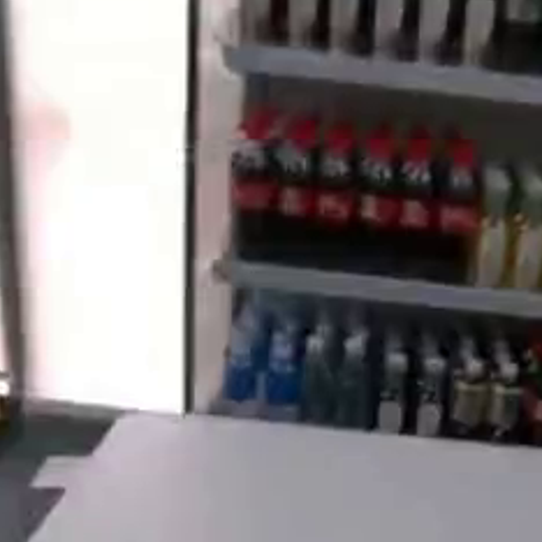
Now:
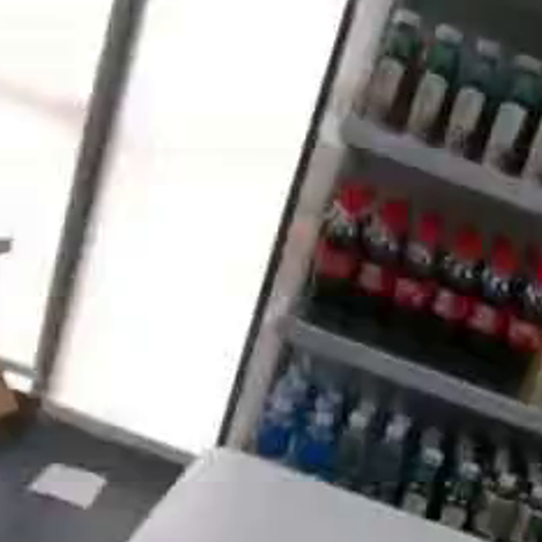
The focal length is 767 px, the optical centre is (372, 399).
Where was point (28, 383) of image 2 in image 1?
[5, 385]
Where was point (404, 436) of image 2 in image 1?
[365, 349]
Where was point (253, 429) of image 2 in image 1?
[220, 378]
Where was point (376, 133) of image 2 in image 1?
[264, 53]
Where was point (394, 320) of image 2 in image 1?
[326, 238]
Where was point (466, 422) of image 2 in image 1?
[425, 320]
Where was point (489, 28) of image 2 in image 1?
out of view
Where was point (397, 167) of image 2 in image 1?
[296, 83]
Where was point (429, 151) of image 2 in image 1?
[319, 58]
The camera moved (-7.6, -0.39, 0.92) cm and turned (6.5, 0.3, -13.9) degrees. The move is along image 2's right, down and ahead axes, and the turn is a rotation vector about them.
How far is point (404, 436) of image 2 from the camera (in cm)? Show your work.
In image 1: (365, 349)
Lens distortion: small
Corrected for the turn = (365, 349) rotated by (-6.5, -0.3, 13.9) degrees = (363, 435)
Shift in x = 363 - 404 = -41 px
Pixels from centre = 363 - 372 = -9 px
Depth = (focal length * move right - pixels from centre * move ahead) / shift = (767 * (-7.6) - (-9) * 0.92) / (-41) = (-5829.2 - (-8.28)) / (-41) = -5820.92 / (-41) = 142.0 cm
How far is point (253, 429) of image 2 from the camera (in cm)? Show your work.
In image 1: (220, 378)
Lens distortion: small
Corrected for the turn = (220, 378) rotated by (-6.5, -0.3, 13.9) degrees = (215, 428)
Shift in x = 215 - 253 = -38 px
Pixels from centre = 215 - 372 = -157 px
Depth = (focal length * move right - pixels from centre * move ahead) / shift = (767 * (-7.6) - (-157) * 0.92) / (-38) = (-5829.2 - (-144.44)) / (-38) = -5684.76 / (-38) = 149.6 cm
